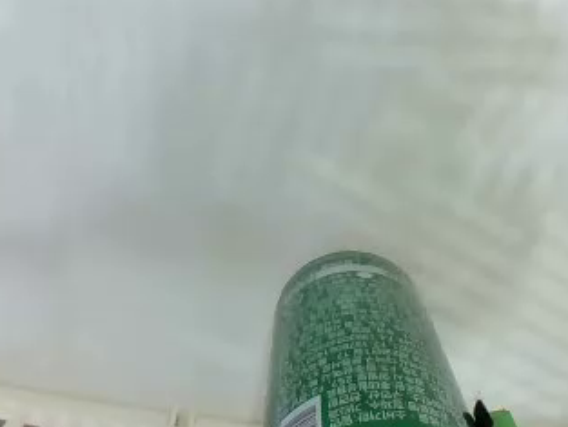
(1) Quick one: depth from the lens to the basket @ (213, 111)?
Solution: about 22.1 cm
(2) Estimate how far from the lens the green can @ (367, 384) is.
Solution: about 12.8 cm
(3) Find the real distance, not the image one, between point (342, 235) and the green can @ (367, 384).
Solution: about 10.7 cm
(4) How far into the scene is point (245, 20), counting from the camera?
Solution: about 21.2 cm
